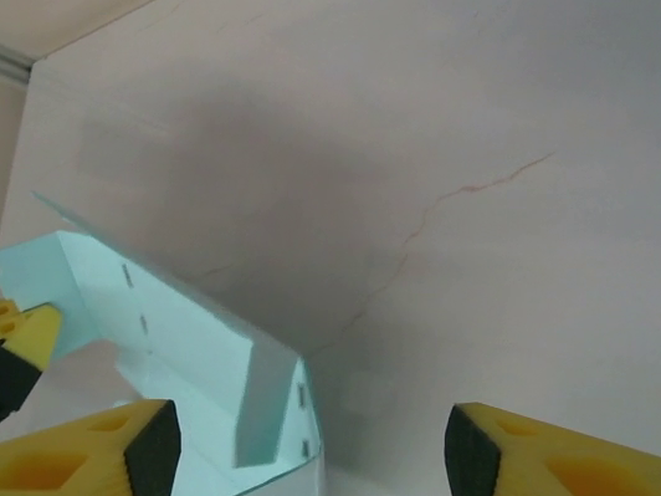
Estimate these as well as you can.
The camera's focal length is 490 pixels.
The point at (604, 180) appears at a camera distance of 23.2 centimetres.
The camera is separated from the point at (266, 141) by 36.9 centimetres.
The depth of the point at (528, 215) is 25.0 centimetres.
Relative to the camera, the point at (456, 445) sits at a depth of 8.9 centimetres.
